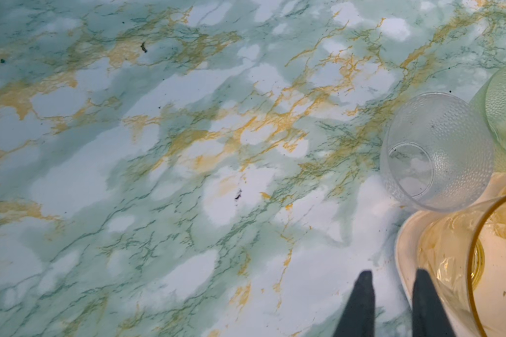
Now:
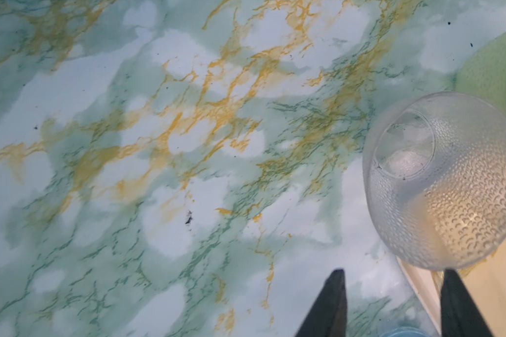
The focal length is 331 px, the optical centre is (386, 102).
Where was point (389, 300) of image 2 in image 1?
[383, 312]
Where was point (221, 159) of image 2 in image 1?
[274, 154]
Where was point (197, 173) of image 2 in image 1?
[254, 162]
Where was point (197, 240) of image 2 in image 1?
[239, 215]
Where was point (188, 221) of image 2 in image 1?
[237, 197]
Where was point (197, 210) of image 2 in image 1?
[246, 190]
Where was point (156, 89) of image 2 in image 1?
[244, 98]
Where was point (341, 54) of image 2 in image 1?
[372, 98]
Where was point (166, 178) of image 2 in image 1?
[231, 160]
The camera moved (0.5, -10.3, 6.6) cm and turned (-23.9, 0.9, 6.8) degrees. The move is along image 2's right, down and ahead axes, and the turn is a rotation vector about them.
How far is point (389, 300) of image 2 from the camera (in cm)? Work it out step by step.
In image 1: (383, 312)
Lens distortion: small, but non-square pixels can throw off triangulation
Depth by eye ≈ 25.1 cm
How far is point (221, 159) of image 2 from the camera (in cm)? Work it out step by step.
In image 1: (274, 154)
Lens distortion: small
With the camera's turn undone = (274, 154) rotated by (23.9, -0.9, -6.8) degrees = (265, 28)
Shift in y = 28 - 159 = -131 px
Pixels from centre = 28 - 102 = -74 px
Depth = (focal length × move down - pixels from centre × move ahead) / shift = (331 × (-10.3) - (-74) × 6.6) / (-131) = (-3409.3 - (-488.4)) / (-131) = -2920.9 / (-131) = 22.3 cm
